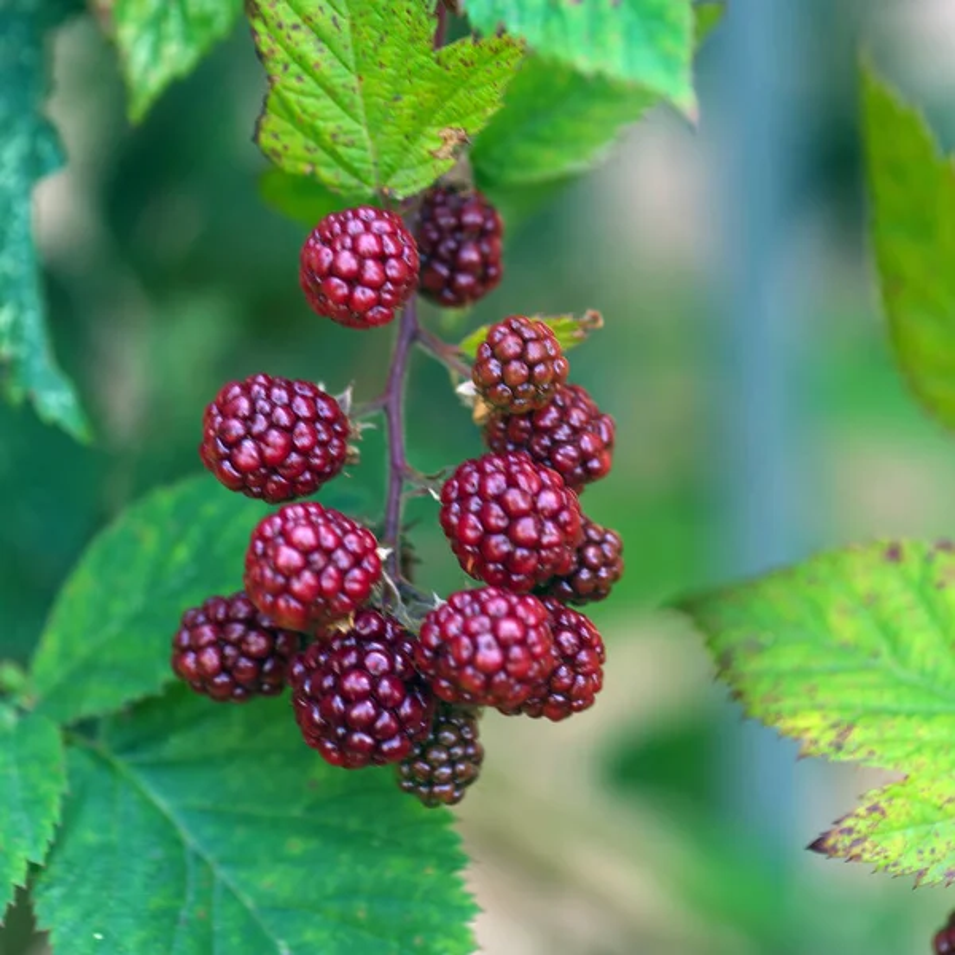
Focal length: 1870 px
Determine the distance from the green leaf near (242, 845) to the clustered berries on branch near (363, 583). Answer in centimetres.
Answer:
5 cm
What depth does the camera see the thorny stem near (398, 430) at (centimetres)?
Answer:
20 cm
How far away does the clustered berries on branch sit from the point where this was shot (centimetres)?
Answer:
18 cm
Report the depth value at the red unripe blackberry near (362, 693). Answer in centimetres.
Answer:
18 cm
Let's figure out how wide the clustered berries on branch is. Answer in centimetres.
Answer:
4 cm
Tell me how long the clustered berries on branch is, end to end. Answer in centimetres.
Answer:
6 cm
